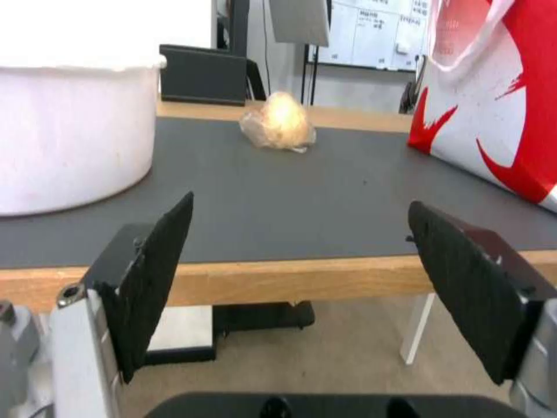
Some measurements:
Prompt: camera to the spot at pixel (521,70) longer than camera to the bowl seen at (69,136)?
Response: Yes.

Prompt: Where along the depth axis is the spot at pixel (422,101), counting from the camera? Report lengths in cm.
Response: 49.8 centimeters.

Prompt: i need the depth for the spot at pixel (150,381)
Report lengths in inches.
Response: 40.0 inches.

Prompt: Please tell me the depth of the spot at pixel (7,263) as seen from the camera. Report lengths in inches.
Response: 7.5 inches.

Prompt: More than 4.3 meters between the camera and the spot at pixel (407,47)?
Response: No.

